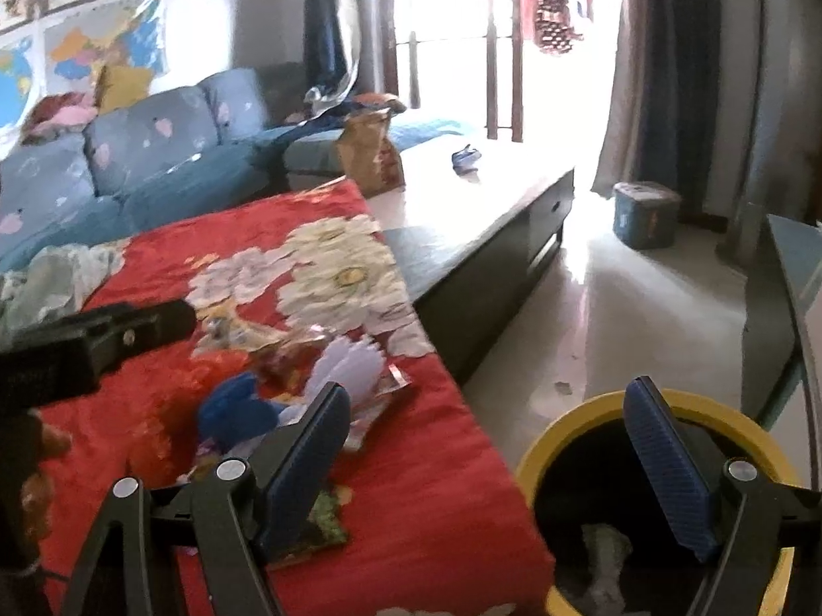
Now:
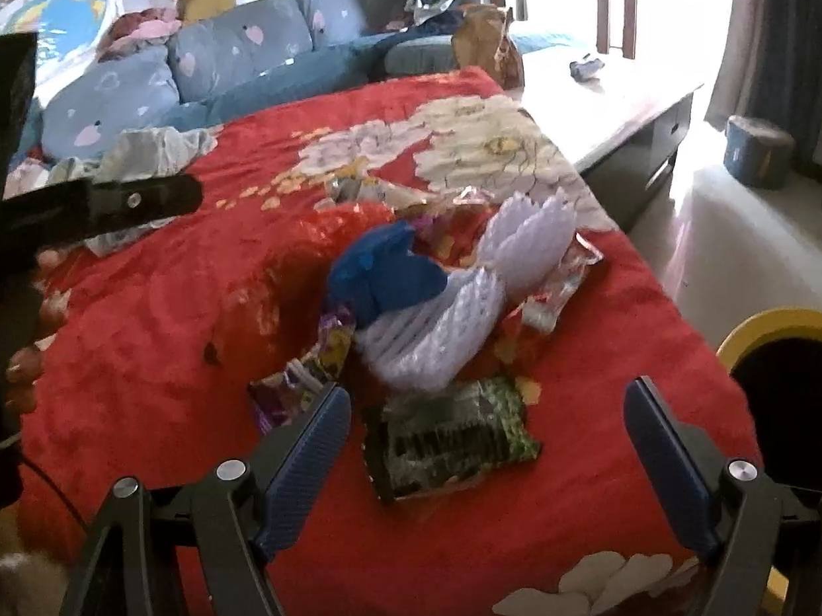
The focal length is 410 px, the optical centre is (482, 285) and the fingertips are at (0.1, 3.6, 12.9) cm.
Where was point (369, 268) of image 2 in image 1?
[225, 410]
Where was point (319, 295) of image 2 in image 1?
[195, 428]
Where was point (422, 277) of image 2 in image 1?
[262, 416]
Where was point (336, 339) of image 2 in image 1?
[207, 461]
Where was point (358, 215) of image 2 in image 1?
[219, 364]
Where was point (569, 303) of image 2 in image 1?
[373, 426]
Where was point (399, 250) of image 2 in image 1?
[245, 396]
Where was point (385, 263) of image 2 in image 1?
[235, 406]
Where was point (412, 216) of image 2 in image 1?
[266, 355]
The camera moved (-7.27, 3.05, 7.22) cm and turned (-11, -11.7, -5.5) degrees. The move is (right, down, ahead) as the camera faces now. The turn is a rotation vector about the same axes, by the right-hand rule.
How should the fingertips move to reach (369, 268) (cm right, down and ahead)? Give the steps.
Match in image 1: (225, 410)
Lens distortion: too large to triangulate
Estimated depth ≈ 19.7 cm
Right of the camera = (x − centre x) × depth / focal length = (369 − 482) × 19.7 / 410 = -5.4 cm
Down from the camera = (y − centre y) × depth / focal length = (268 − 285) × 19.7 / 410 = -0.8 cm
Offset = (right, down, depth) − fingertips = (-5.4, -0.8, 19.7) − (0.1, 3.6, 12.9) = (-5.5, -4.4, 6.8) cm
Between the fingers? no
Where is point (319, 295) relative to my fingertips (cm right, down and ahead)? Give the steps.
Match in image 1: (195, 428)
Lens distortion: too large to triangulate
Estimated depth ≈ 20.9 cm
Right of the camera ≈ -8.8 cm
Down from the camera ≈ 0.5 cm
Offset = (right, down, depth) − fingertips = (-8.8, 0.5, 20.9) − (0.1, 3.6, 12.9) = (-8.9, -3.1, 8.0) cm
Between the fingers? no
